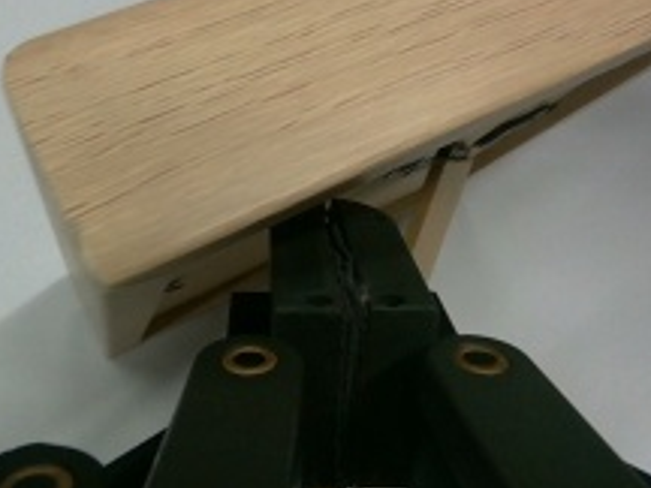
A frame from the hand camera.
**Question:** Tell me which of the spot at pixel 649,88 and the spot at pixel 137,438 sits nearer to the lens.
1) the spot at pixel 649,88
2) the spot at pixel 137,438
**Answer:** 2)

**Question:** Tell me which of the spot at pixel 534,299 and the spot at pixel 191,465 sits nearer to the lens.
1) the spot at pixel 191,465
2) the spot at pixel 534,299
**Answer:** 1)

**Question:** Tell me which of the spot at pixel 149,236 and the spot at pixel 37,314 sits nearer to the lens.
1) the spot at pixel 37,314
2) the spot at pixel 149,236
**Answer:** 2)

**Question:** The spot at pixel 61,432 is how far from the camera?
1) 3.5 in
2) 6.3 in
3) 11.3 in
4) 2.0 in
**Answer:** 2)

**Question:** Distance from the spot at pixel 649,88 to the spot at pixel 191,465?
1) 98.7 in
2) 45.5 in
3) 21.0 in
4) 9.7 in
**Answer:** 4)

